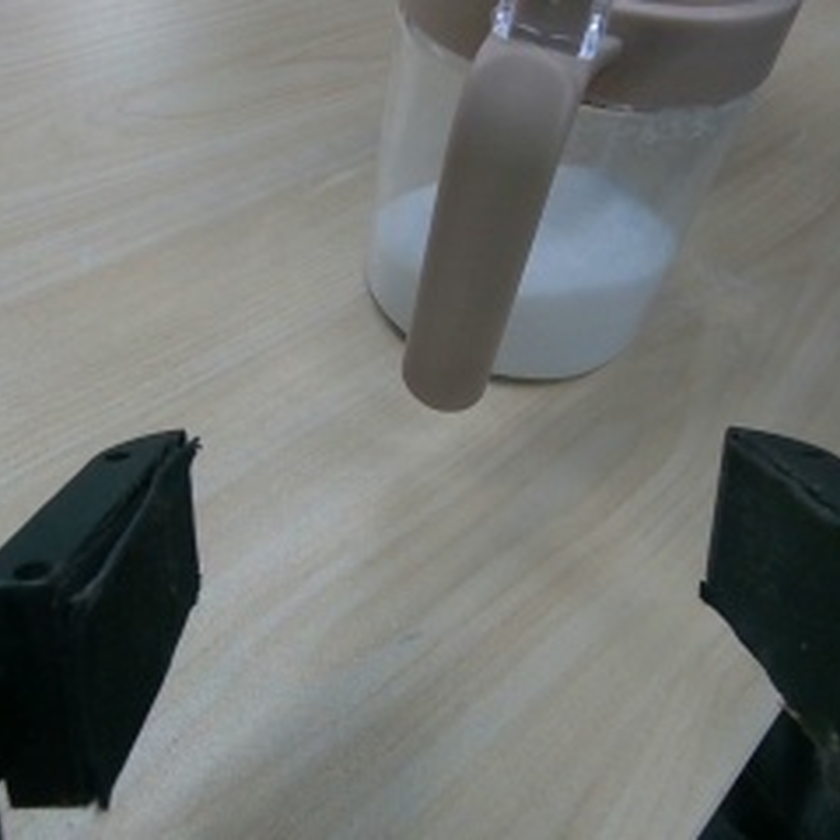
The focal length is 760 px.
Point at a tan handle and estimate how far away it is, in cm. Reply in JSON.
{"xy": [526, 78], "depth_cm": 11.7}
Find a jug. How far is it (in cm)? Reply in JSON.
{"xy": [568, 103], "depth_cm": 11.9}
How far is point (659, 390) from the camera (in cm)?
20.5
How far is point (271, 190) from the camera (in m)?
0.243
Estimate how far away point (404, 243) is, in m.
0.188
